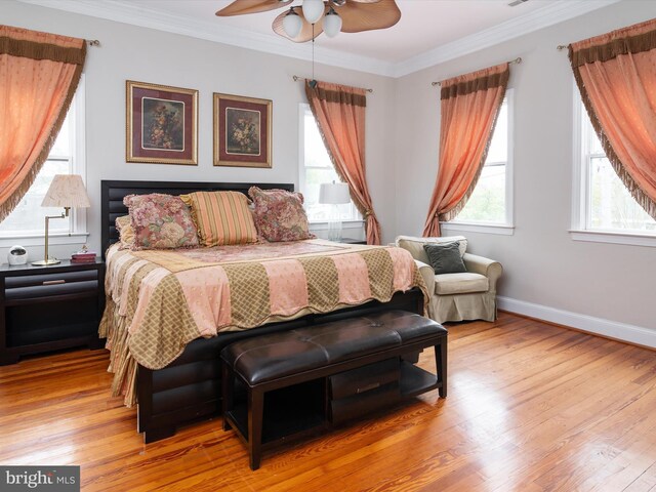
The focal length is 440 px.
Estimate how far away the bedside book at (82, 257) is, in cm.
361.3
